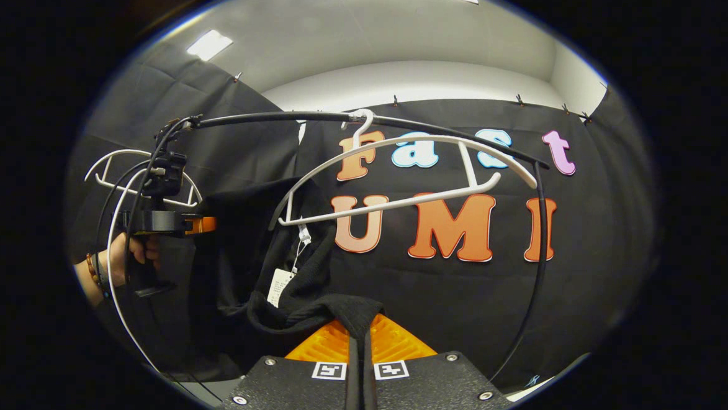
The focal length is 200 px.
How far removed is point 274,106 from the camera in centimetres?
110.0

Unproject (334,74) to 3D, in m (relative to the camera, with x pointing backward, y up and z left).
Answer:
(-1.928, 1.824, 0.337)

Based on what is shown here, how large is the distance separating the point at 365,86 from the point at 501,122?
1466 mm

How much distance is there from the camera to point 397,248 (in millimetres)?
836

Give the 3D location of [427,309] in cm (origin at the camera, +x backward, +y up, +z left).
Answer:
(-68.1, -47.6, -26.8)

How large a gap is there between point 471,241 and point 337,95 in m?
1.920

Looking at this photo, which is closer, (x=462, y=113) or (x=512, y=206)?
(x=512, y=206)

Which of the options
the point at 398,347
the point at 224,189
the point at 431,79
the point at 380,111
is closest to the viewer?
the point at 398,347

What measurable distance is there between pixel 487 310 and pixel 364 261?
2.004ft

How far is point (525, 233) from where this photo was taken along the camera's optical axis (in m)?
0.599

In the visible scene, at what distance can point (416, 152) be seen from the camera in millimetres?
946

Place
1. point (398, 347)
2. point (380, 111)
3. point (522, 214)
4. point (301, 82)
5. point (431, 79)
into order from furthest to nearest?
point (301, 82), point (431, 79), point (380, 111), point (522, 214), point (398, 347)

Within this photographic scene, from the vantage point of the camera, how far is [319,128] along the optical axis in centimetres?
129.3

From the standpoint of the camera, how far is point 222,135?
2.678ft

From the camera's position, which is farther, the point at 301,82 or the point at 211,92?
the point at 301,82

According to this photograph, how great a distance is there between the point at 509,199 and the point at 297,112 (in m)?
0.825

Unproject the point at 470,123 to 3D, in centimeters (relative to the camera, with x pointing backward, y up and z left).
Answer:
(-81.9, 46.9, -53.6)

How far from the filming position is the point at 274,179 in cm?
111.1

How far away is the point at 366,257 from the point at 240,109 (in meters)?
1.150

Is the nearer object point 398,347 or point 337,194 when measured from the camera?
point 398,347

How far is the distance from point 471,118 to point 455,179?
39.4 centimetres

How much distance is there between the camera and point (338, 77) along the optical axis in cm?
187.5

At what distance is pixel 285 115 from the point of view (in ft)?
0.994
